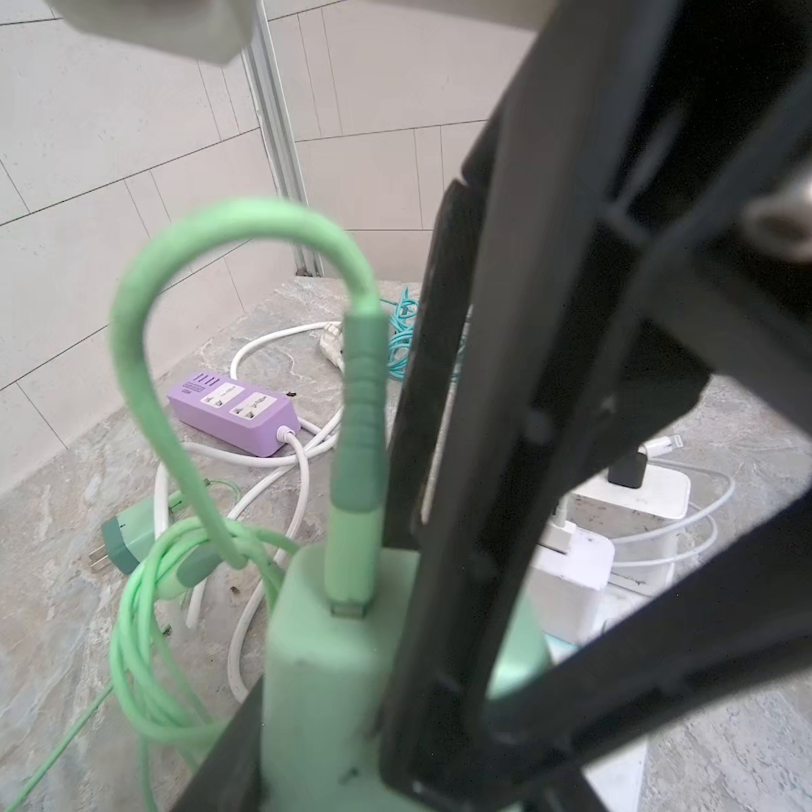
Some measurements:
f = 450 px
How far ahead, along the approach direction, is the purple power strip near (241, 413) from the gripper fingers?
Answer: 316 millimeters
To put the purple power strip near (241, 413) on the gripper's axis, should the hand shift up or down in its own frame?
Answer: down
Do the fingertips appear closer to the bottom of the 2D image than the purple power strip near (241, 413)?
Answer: yes
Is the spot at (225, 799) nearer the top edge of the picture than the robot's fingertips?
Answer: no
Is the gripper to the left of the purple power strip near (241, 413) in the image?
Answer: no
